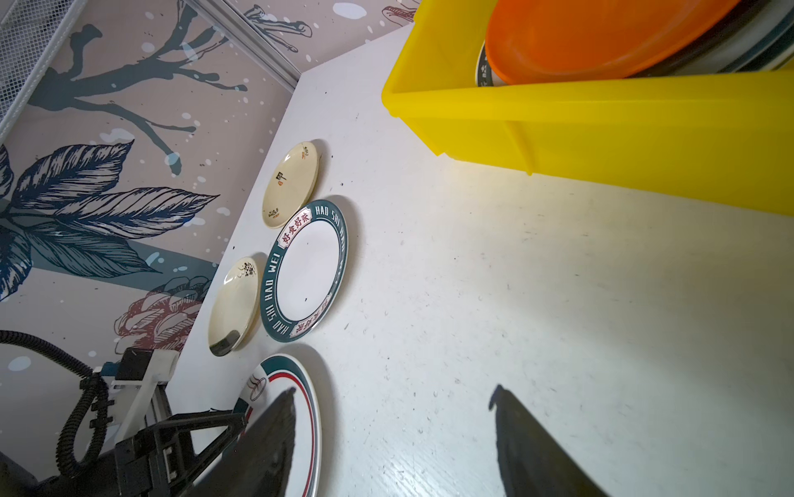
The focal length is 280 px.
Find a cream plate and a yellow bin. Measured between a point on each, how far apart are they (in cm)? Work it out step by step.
Cream plate: at (290, 185), depth: about 49.8 cm
Yellow bin: at (696, 137), depth: about 12.1 cm
Gap in the image plane: about 32.1 cm
Depth gap = 49.8 - 12.1 = 37.7 cm
Total distance = sqrt(gap in the image plane^2 + depth gap^2) = sqrt(32.1^2 + 37.7^2) = 49.5 cm
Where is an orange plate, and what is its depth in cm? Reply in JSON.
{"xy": [550, 40], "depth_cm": 19.8}
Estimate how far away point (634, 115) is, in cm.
11.7
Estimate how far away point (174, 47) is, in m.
0.54
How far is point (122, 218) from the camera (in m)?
0.53
